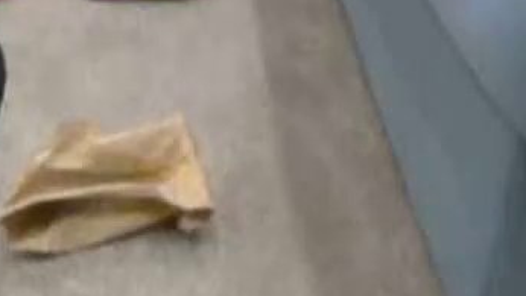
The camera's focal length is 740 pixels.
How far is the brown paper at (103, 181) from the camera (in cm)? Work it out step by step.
Real span ~ 17.1 cm
Opposite edges: (9, 198), (199, 164)
Span in pixels = sqrt((199 - 9)**2 + (198 - 164)**2) = 193 px
Distance from the camera = focal length * real span / span in pixels = 740 * 17.1 / 193 = 65.6 cm
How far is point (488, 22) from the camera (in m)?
0.51
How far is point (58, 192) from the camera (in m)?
0.66
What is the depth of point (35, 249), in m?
0.67
